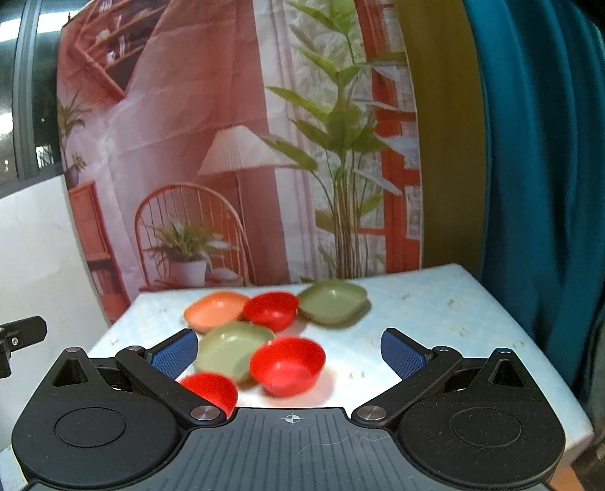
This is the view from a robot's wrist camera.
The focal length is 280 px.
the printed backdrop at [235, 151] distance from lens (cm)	73.2
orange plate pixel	[216, 311]
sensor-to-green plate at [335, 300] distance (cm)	64.5
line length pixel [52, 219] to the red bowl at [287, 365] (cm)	118.3
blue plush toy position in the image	no blue plush toy visible
